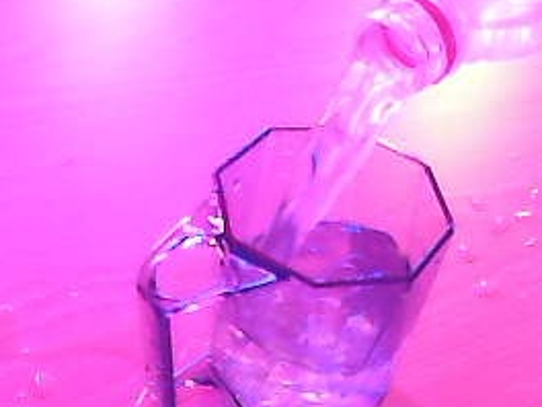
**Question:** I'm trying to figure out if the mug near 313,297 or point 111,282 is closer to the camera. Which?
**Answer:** the mug near 313,297

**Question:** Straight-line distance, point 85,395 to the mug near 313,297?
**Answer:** 0.117 meters

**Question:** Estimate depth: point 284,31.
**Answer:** 0.581 meters

